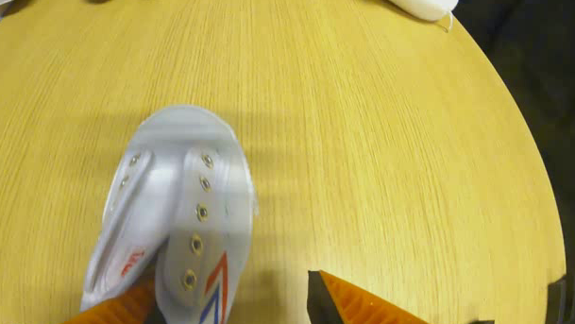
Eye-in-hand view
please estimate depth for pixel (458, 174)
Approximately 26 cm.
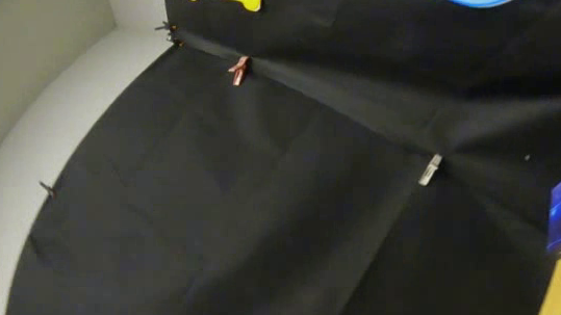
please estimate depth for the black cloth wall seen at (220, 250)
Approximately 83 cm.
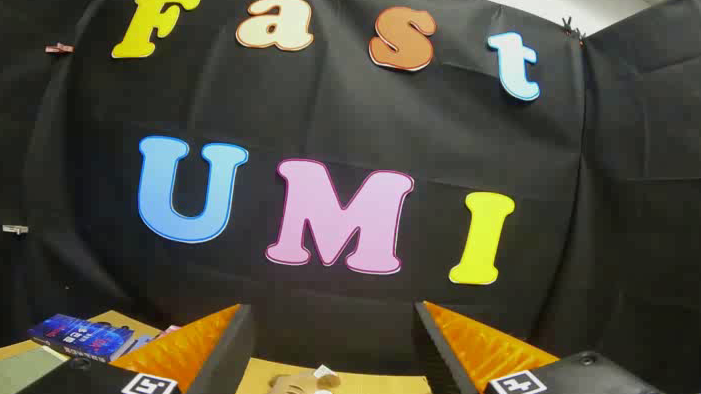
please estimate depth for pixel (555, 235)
Approximately 89 cm.
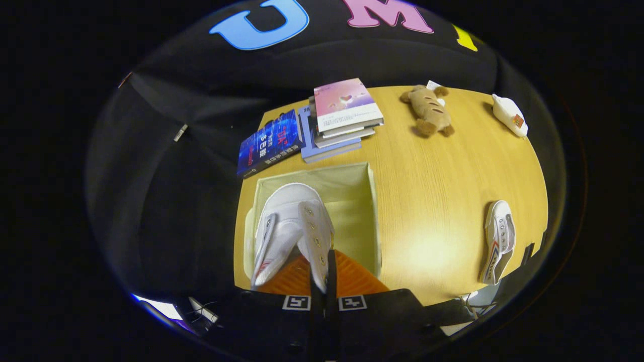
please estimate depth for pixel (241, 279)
Approximately 42 cm.
